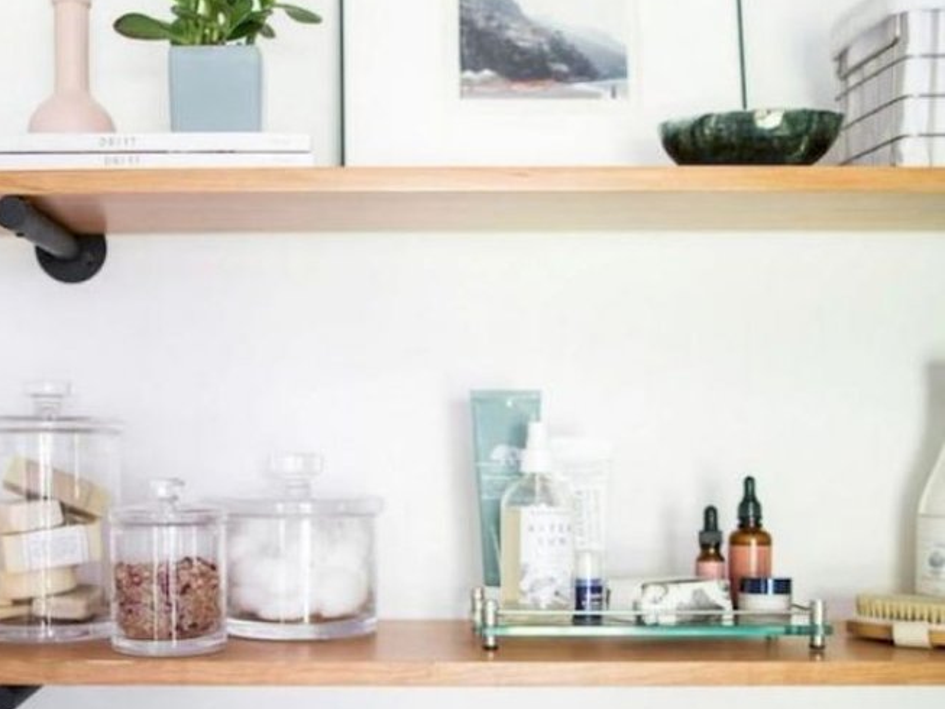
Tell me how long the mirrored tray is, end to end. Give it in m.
I'd say 0.3 m.
